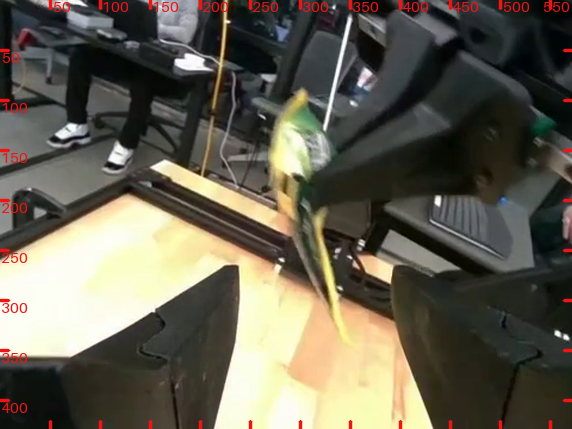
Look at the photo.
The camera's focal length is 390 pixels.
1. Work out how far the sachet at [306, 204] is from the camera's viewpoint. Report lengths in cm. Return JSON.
{"estimate_cm": 14.8}
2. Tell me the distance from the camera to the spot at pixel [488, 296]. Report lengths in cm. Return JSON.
{"estimate_cm": 58.7}
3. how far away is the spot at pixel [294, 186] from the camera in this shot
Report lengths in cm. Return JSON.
{"estimate_cm": 14.4}
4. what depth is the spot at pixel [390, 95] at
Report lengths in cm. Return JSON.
{"estimate_cm": 15.6}
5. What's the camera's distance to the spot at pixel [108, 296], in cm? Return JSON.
{"estimate_cm": 48.9}
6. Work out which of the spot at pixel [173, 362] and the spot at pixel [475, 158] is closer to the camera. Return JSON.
{"estimate": "spot at pixel [173, 362]"}
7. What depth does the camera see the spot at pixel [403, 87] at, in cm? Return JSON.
{"estimate_cm": 15.3}
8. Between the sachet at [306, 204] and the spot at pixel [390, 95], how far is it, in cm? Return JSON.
{"estimate_cm": 5.6}
